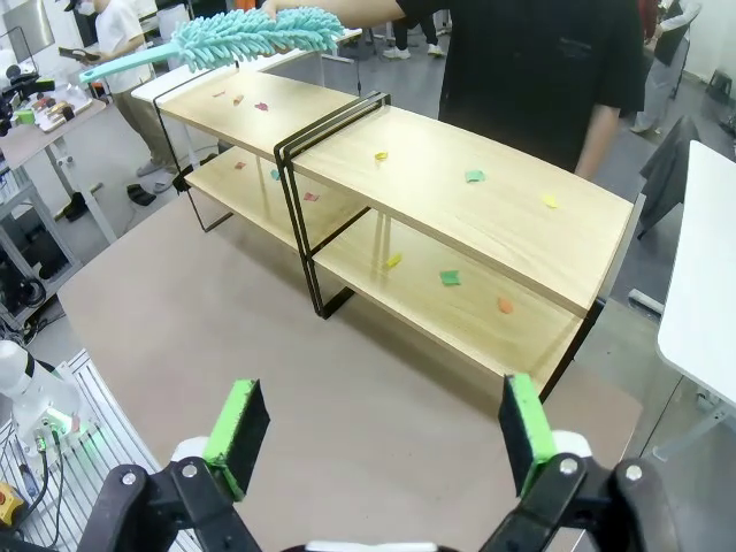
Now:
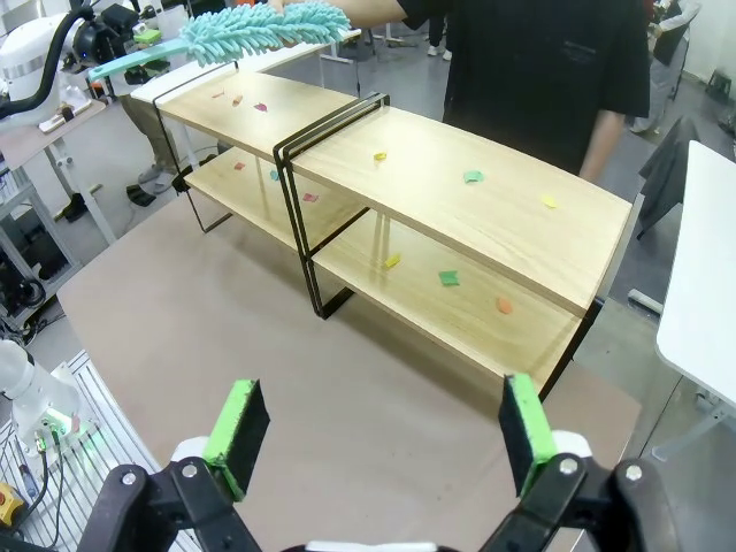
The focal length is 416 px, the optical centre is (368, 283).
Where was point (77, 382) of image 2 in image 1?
[77, 381]
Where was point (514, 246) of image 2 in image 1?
[515, 246]
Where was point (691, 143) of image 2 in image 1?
[692, 142]
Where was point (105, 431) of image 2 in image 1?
[105, 431]
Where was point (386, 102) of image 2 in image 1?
[387, 102]
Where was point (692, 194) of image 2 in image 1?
[693, 194]
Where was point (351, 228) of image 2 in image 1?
[352, 227]
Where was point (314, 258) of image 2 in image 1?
[315, 257]
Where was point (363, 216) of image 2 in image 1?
[364, 216]
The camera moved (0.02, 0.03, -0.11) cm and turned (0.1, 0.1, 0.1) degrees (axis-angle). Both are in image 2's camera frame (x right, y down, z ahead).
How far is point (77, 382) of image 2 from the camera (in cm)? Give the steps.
In image 1: (77, 381)
Lens distortion: too large to triangulate
Depth by eye ~ 85.0 cm
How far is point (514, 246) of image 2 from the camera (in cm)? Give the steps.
In image 1: (515, 246)
Lens distortion: small
With the camera's turn undone = (515, 246) rotated by (-0.1, -0.1, -0.1) degrees = (514, 246)
Parallax in x = 514 - 514 = 0 px, too small to triangulate
Depth by eye ~ 39.4 cm
